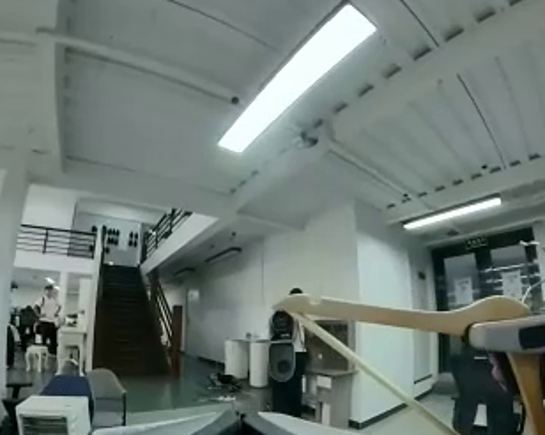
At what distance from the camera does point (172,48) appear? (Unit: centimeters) 154 centimeters.
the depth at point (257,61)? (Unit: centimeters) 170 centimeters.
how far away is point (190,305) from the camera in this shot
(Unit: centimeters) 563 centimeters.
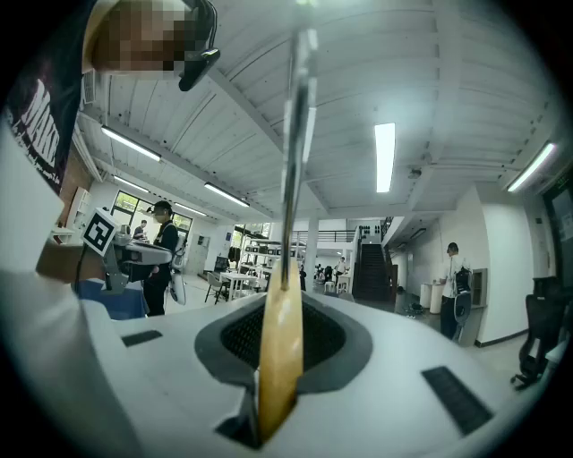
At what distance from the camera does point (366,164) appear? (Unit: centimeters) 180 centimeters.
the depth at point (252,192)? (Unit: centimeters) 333 centimeters.
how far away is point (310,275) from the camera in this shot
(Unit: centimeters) 334 centimeters.
